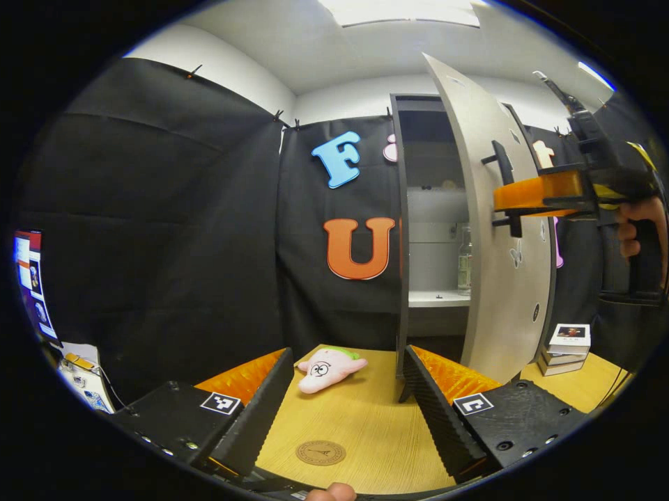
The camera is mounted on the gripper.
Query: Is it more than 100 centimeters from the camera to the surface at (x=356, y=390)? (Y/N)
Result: N.
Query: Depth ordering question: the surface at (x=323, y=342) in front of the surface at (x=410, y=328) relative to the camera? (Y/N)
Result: N.
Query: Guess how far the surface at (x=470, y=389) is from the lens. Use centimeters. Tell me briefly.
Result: Around 7.4 centimeters.
